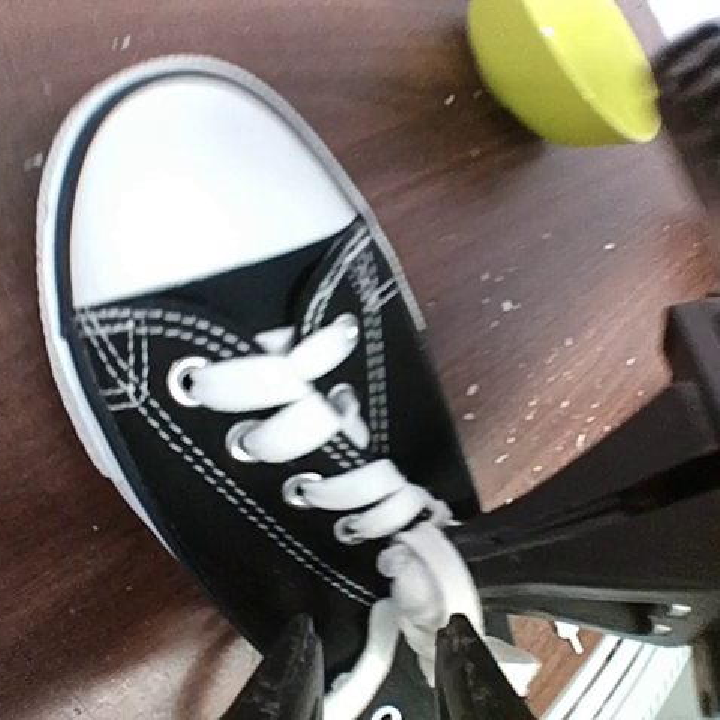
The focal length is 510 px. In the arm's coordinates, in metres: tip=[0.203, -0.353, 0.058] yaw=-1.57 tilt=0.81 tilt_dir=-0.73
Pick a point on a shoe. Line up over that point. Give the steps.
Shoe: at (233, 321)
Where the gripper would land: (325, 608)
Error right in the image ~ -0.029 m
Error up in the image ~ 0.062 m
Image right, in the arm's axes = (cos(yaw), sin(yaw)) = (cos(-1.57), sin(-1.57)) = (0.001, -1.000)
Image up, in the arm's axes = (-sin(yaw), cos(yaw)) = (1.000, 0.001)
Move = error right * image right + error up * image up = -0.029 * (0.001, -1.000) + 0.062 * (1.000, 0.001) = (0.062, 0.029) m
Goal = tip + move = (0.203, -0.353) + (0.062, 0.029) = (0.265, -0.324) m
Distance to move = sqrt(0.062**2 + 0.029**2) = 0.068 m
Lined up before moving (within 0.02 m)? 0.068 >= 0.02, so no
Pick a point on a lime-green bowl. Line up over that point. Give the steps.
Lime-green bowl: at (563, 63)
Where the gripper would land: (325, 608)
Error right in the image ~ 0.075 m
Error up in the image ~ 0.174 m
Image right, in the arm's axes = (cos(yaw), sin(yaw)) = (cos(-1.57), sin(-1.57)) = (0.001, -1.000)
Image up, in the arm's axes = (-sin(yaw), cos(yaw)) = (1.000, 0.001)
Move = error right * image right + error up * image up = 0.075 * (0.001, -1.000) + 0.174 * (1.000, 0.001) = (0.174, -0.075) m
Goal = tip + move = (0.203, -0.353) + (0.174, -0.075) = (0.377, -0.428) m
Distance to move = sqrt(0.174**2 + (-0.075)**2) = 0.189 m
Lined up before moving (within 0.02 m)? 0.189 >= 0.02, so no
